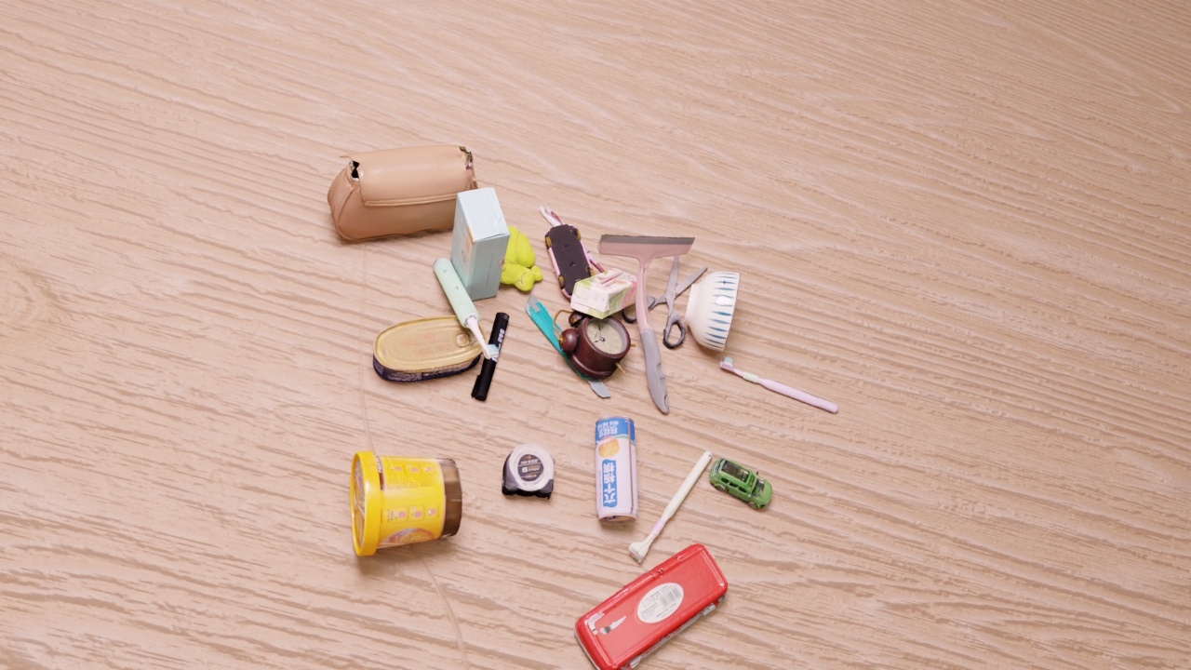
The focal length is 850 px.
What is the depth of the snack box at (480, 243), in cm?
114.3
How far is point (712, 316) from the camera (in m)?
1.200
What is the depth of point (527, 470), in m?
1.079
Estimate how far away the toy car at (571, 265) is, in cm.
125.0
